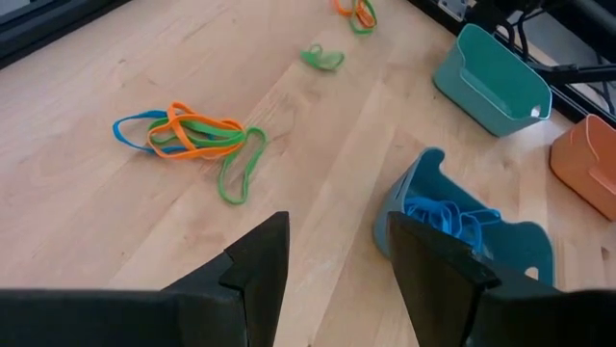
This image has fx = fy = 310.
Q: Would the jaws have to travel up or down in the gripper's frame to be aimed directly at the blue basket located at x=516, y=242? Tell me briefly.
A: You'd move down.
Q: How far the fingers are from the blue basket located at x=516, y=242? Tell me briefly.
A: The blue basket located at x=516, y=242 is 276 mm away.
